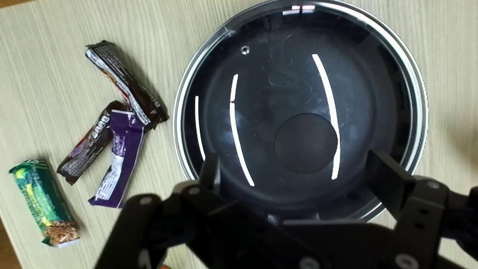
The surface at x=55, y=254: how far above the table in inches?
0.0 inches
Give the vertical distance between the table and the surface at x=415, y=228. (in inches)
11.3 inches
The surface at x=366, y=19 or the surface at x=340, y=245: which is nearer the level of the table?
The surface at x=366, y=19
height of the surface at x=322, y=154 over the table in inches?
5.1 inches
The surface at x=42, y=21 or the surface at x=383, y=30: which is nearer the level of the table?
The surface at x=42, y=21
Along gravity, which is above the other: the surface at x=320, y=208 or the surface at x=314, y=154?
The surface at x=314, y=154
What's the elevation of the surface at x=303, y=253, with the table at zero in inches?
11.7 inches
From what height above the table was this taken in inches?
14.2 inches
